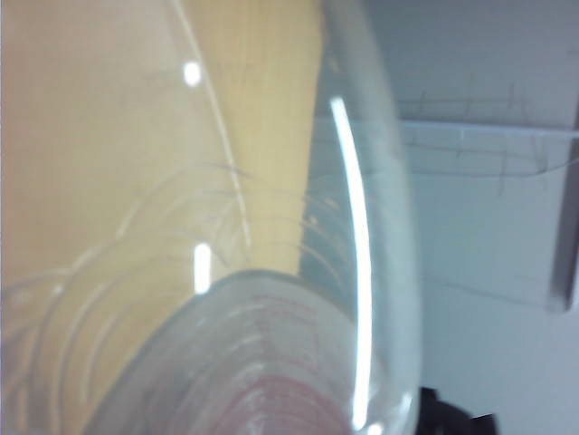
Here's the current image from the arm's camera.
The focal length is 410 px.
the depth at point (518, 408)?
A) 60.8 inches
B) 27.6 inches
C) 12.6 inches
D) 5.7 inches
A
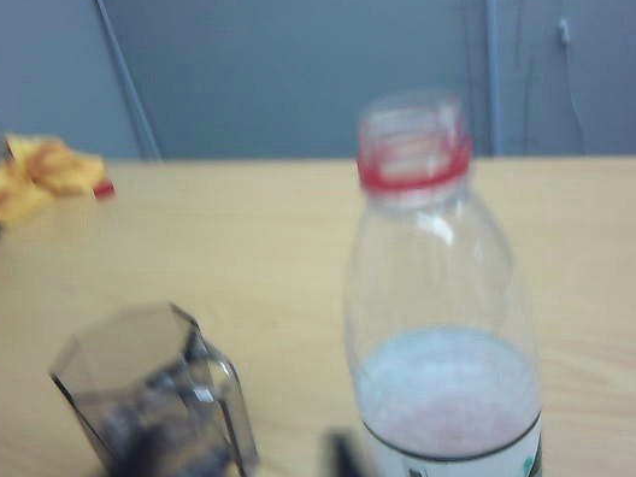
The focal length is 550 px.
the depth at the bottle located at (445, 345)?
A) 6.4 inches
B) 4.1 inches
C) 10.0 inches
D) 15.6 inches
A
